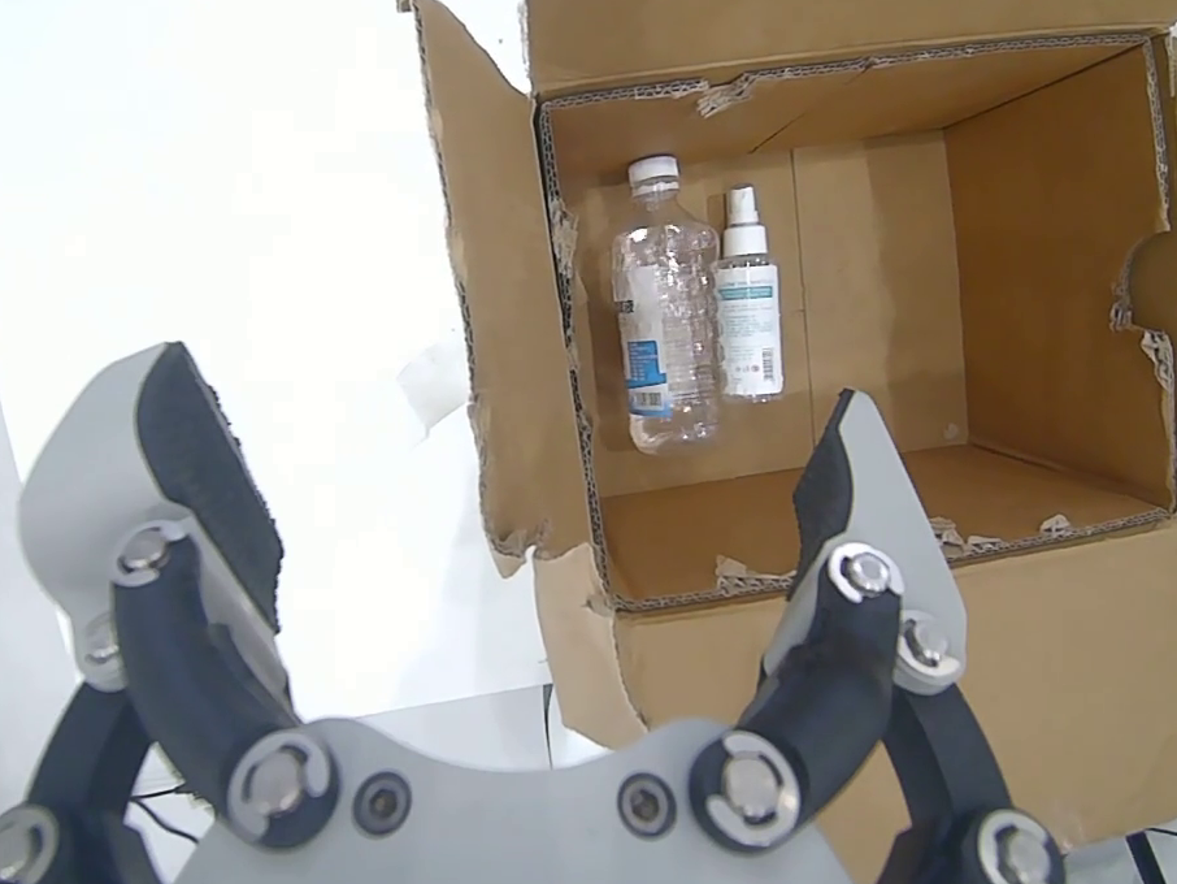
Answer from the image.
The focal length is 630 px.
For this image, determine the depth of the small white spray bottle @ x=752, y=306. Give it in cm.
That's 39.0 cm.
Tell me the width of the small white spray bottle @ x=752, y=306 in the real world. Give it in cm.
Around 3.9 cm, I'd say.
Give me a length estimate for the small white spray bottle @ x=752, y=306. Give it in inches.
close to 5.5 in
